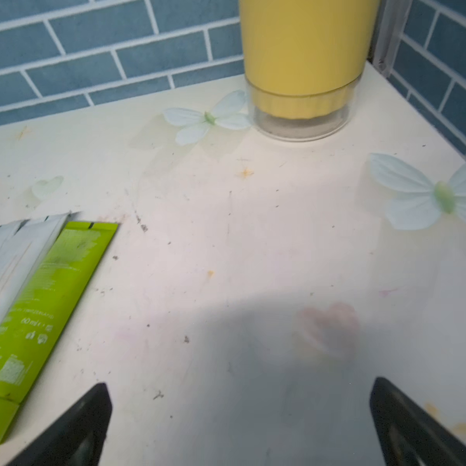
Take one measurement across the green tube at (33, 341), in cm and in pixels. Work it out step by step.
True size ≈ 3.4 cm
Opposite edges: (2, 322), (51, 352)
Size in the image = √((51 − 2)² + (352 − 322)²) = 57 px
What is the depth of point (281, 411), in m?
0.141
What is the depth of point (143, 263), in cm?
20.8
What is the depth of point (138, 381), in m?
0.158
